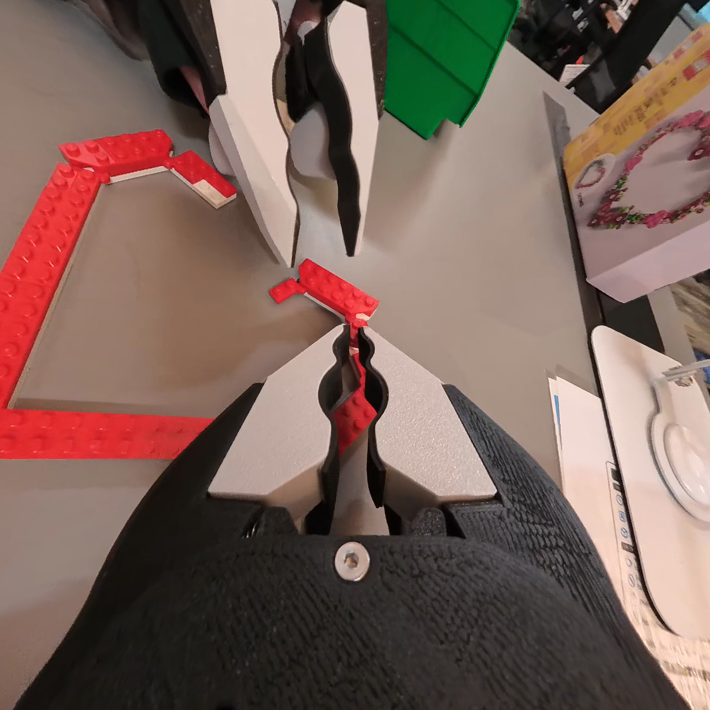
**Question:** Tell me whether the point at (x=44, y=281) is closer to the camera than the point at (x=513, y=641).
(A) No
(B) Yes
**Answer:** A

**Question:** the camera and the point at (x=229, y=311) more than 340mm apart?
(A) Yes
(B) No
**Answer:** B

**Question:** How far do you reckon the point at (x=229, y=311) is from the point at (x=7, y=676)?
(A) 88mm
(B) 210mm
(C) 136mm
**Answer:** C

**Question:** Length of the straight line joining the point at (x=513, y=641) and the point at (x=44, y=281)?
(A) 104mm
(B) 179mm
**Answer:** B

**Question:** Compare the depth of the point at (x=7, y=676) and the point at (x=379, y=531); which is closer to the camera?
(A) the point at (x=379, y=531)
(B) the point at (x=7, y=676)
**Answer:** B

